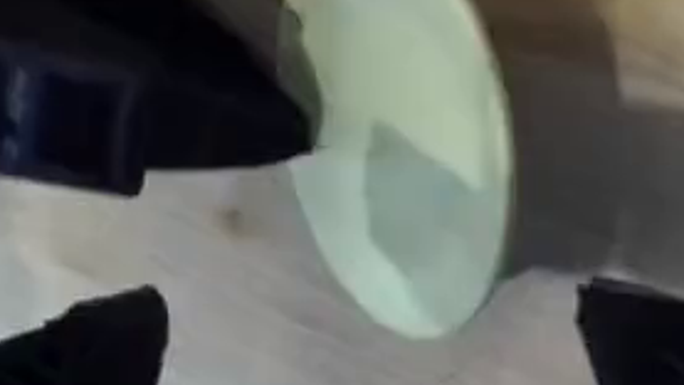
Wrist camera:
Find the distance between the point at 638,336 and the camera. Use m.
About 0.160 m from the camera.
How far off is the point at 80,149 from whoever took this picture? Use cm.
That's 23.8 cm.
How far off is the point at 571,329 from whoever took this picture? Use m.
Approximately 0.270 m.
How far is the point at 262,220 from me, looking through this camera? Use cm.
32.1 cm.
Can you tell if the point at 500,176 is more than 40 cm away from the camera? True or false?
False
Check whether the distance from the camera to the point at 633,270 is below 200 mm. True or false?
False
